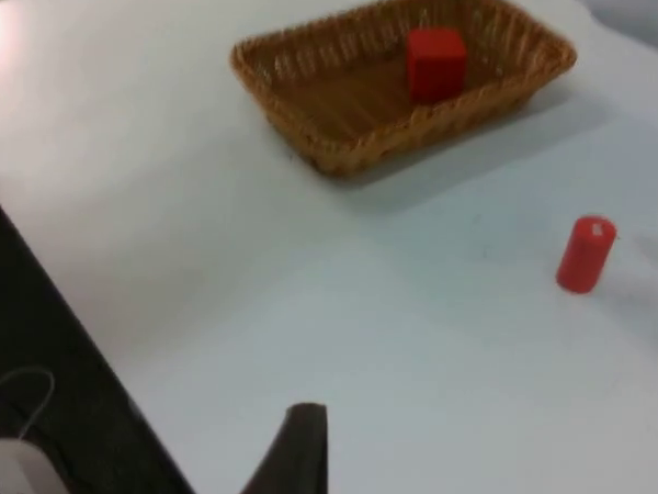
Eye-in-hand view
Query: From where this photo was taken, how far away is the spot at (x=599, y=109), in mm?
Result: Roughly 673 mm
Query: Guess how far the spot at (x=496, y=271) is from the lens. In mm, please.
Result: Roughly 525 mm
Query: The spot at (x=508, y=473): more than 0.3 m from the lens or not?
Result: Yes
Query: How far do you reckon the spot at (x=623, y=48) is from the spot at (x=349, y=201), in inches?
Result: Roughly 15.4 in
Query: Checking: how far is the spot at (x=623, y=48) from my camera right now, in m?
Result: Roughly 0.750 m
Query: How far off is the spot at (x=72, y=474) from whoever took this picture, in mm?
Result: Roughly 1171 mm
